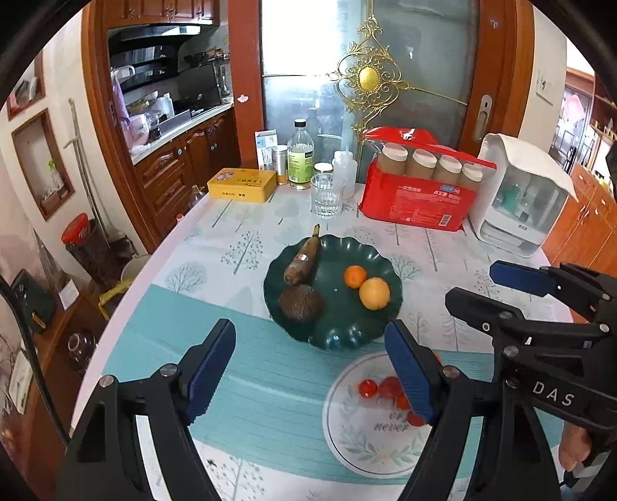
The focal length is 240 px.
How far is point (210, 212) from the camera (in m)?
0.588
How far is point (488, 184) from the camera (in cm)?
44.2
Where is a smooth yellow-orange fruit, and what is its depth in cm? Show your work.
Pixel: (373, 291)
Opposite edges: (371, 278), (378, 309)
Size in the image = sqrt((378 - 371)^2 + (309 - 278)^2) = 32 px
True size: about 5.2 cm
Depth = focal length * true size / size in the image = 240 * 5.2 / 32 = 39.0 cm
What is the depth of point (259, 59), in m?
0.470
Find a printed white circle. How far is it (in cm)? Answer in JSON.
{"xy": [369, 435], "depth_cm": 25.5}
